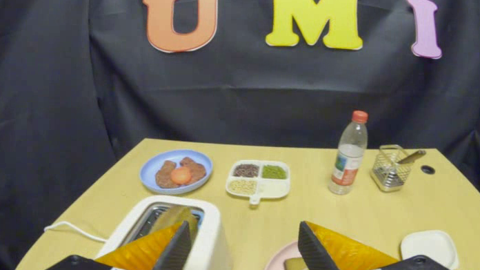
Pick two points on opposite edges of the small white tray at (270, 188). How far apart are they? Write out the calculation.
Real size ≈ 15.7 cm
Edges: (226, 181), (290, 184)
Size in the image = sqrt((290 - 226)^2 + (184 - 181)^2) = 64 px
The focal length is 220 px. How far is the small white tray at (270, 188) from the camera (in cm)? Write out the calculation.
Distance from the camera = focal length * real size / size in the image = 220 * 15.7 / 64 = 54.0 cm
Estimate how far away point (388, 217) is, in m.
0.41
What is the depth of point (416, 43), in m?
0.64
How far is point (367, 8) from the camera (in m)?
0.63
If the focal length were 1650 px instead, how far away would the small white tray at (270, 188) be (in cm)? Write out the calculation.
Distance from the camera = focal length * real size / size in the image = 1650 * 15.7 / 64 = 404.8 cm
